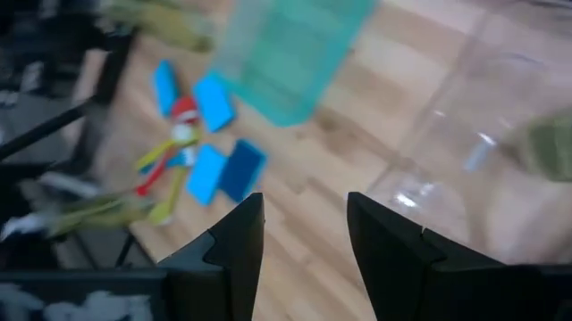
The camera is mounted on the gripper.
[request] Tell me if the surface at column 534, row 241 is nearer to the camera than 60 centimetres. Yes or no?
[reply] Yes.
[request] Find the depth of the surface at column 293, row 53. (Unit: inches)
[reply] About 18.7 inches.
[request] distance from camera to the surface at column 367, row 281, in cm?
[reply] About 8.8 centimetres.
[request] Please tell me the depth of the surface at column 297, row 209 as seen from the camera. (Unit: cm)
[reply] About 47.6 centimetres.
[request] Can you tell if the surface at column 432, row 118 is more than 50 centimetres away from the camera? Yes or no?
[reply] No.
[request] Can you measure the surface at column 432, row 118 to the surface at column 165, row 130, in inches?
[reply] About 20.8 inches.
